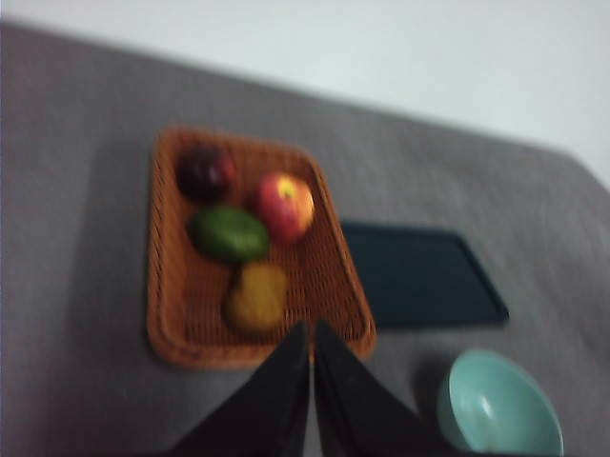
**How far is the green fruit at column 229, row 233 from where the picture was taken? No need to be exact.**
0.42 meters from the camera.

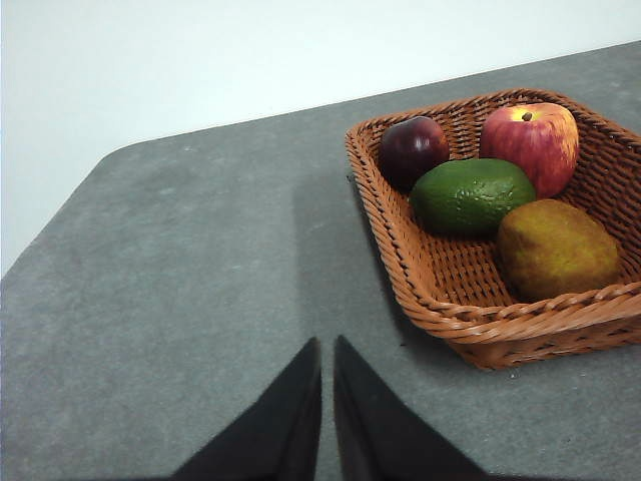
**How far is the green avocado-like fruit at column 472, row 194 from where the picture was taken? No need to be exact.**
0.31 meters from the camera.

